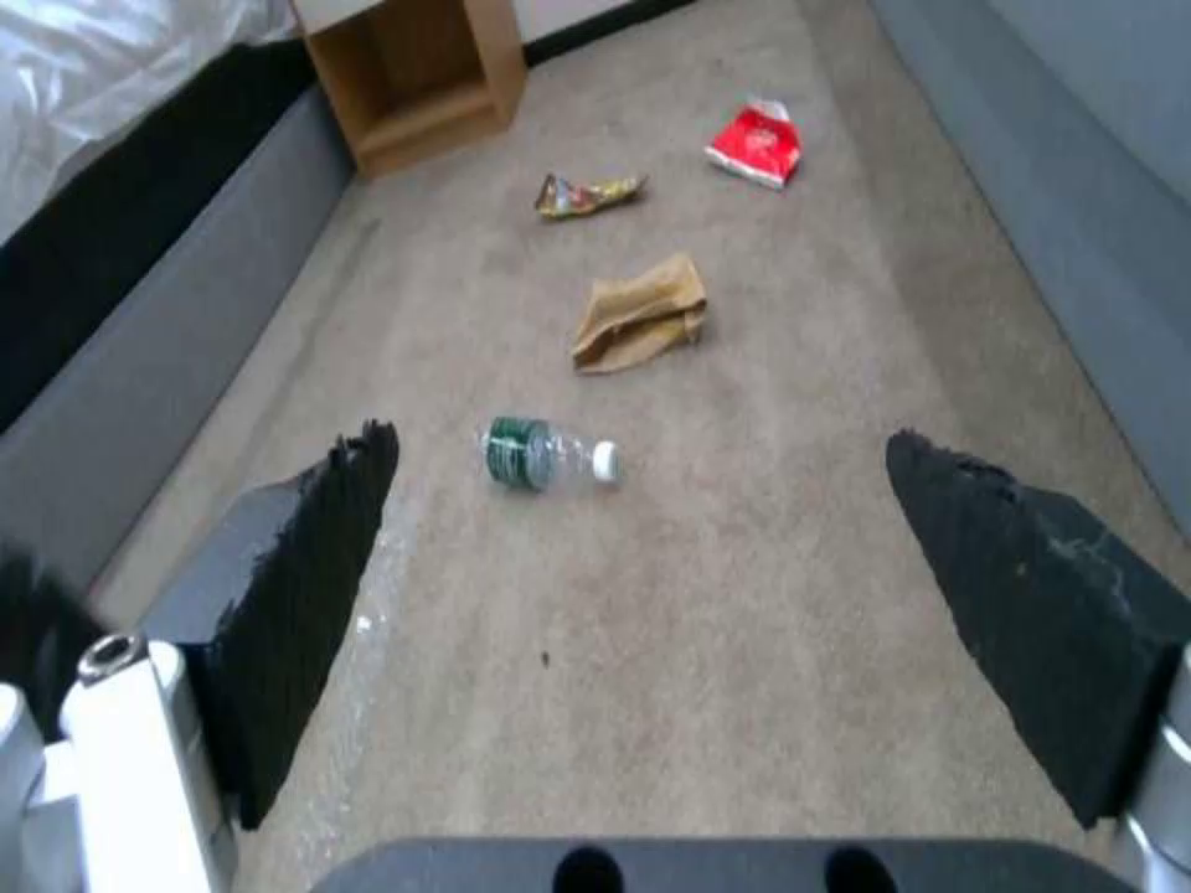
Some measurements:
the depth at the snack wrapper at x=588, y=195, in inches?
~42.4 inches.
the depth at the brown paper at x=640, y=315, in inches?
~29.6 inches.
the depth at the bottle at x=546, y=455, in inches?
~26.2 inches.
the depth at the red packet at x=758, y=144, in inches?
~37.4 inches.
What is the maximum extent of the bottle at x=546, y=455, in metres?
~0.161 metres.
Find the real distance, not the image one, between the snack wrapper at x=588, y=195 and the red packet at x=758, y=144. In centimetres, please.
~29.9 centimetres.
